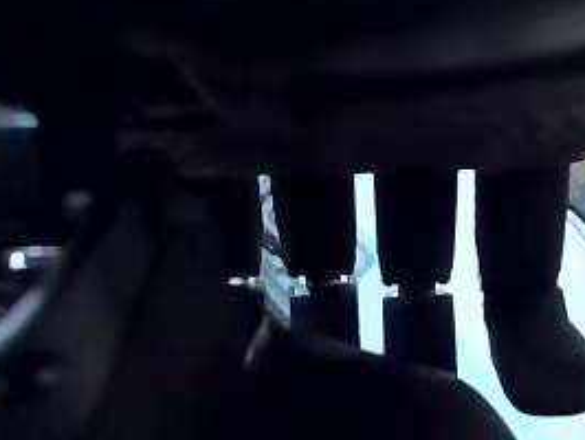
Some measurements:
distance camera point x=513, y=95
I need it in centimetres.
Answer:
The camera is 5.6 centimetres from point x=513, y=95.
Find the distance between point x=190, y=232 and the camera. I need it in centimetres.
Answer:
Point x=190, y=232 sits about 6.2 centimetres away.
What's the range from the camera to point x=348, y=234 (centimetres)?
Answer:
I'd estimate 12.8 centimetres.
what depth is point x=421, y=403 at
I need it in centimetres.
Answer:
Somewhere near 7.5 centimetres.
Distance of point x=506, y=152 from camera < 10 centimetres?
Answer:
yep
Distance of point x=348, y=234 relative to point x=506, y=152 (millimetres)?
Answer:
Roughly 64 millimetres in a straight line.
